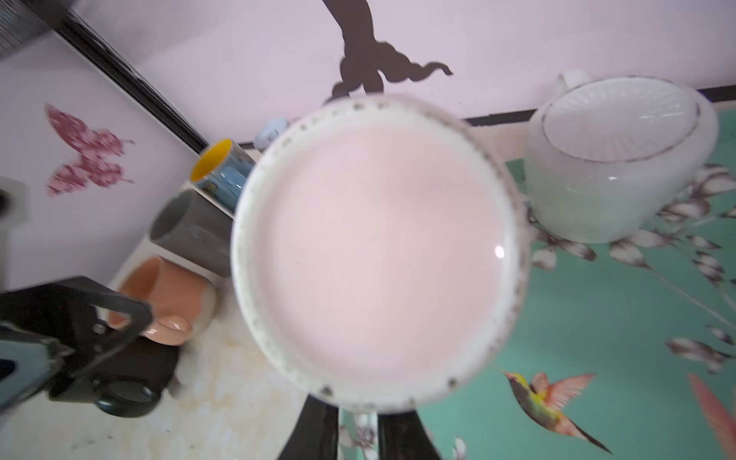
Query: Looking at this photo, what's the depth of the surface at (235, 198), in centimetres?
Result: 38.1 centimetres
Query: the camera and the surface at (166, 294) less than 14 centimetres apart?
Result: no
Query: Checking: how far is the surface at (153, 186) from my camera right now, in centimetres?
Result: 67.8 centimetres
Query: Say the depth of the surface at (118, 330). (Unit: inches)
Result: 7.3 inches
